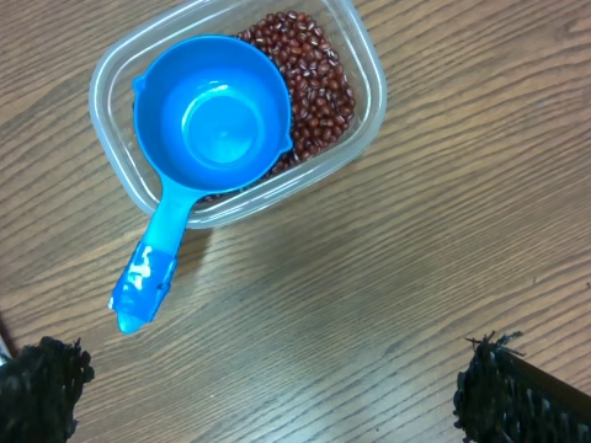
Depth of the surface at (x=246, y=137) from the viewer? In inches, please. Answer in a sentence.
The surface at (x=246, y=137) sits 10.2 in from the camera.
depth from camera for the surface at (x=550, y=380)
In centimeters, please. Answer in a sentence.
The surface at (x=550, y=380) appears at a camera distance of 7.5 cm.
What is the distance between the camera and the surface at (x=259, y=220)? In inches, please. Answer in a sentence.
Measured from the camera, the surface at (x=259, y=220) is 11.8 in away.
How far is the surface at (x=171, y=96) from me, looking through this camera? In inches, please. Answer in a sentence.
From where the picture was taken, the surface at (x=171, y=96) is about 9.7 in away.
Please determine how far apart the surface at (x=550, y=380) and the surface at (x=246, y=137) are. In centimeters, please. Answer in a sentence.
In the real scene, the surface at (x=550, y=380) and the surface at (x=246, y=137) are separated by 21.7 cm, point to point.
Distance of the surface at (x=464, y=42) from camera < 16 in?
Yes
